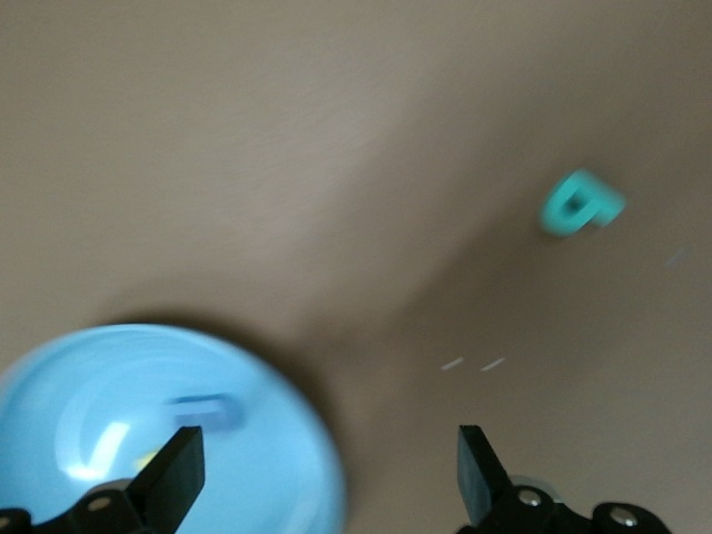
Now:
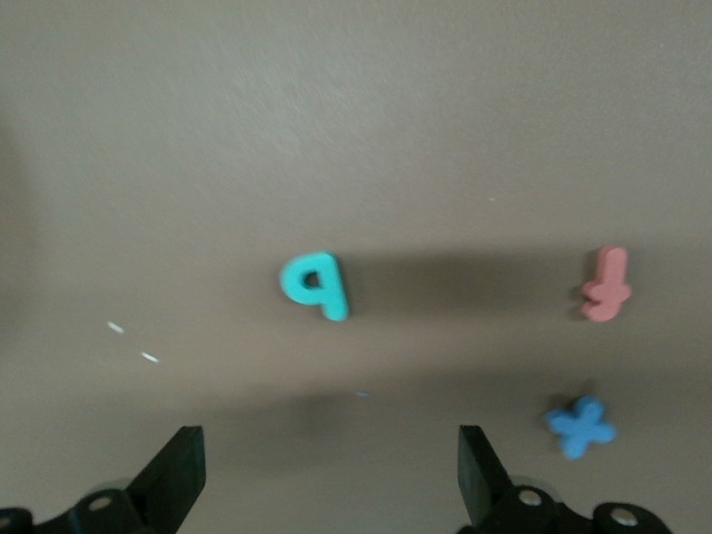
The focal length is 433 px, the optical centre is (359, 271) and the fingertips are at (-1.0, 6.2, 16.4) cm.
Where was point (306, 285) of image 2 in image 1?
[574, 209]
